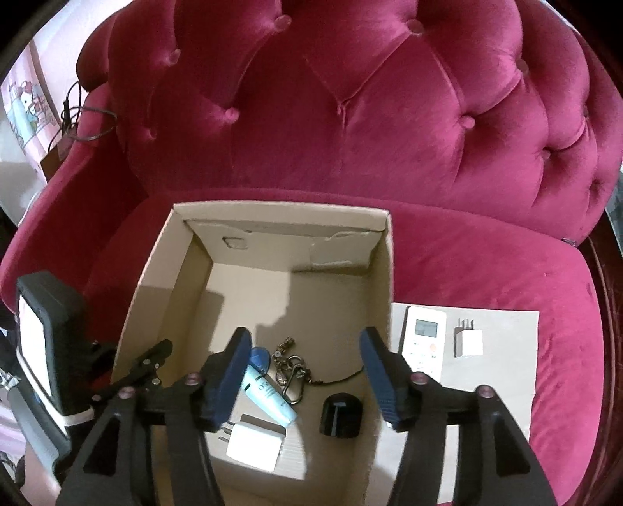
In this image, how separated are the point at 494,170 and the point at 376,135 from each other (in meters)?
0.200

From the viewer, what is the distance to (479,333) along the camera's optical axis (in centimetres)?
21.3

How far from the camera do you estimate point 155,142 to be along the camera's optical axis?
35.1cm

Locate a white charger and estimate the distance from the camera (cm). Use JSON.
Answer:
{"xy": [255, 446], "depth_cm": 18.4}

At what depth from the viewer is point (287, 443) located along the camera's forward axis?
204 millimetres

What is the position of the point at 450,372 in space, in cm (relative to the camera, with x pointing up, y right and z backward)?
(-11.8, 16.5, -22.1)

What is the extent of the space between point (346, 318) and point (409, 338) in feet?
0.247

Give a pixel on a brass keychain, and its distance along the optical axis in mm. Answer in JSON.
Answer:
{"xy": [290, 370], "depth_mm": 240}

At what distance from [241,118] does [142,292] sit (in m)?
0.288

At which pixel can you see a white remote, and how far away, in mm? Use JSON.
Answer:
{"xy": [425, 343], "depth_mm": 228}

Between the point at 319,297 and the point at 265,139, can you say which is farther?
the point at 265,139

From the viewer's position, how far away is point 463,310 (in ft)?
0.818

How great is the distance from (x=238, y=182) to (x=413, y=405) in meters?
0.426

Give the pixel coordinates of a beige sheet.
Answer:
[506, 350]

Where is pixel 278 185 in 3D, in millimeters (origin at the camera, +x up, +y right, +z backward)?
(146, -49, -393)

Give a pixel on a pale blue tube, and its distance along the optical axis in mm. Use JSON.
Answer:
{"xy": [269, 393], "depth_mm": 211}

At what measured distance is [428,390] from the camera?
0.067 metres

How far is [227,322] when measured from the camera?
0.901 ft

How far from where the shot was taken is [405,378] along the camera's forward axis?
0.075 m

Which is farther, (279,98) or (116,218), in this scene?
(116,218)

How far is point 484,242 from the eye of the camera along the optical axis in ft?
0.973

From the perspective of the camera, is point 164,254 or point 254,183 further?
point 254,183

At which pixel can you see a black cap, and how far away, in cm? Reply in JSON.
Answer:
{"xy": [342, 415], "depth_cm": 18.9}
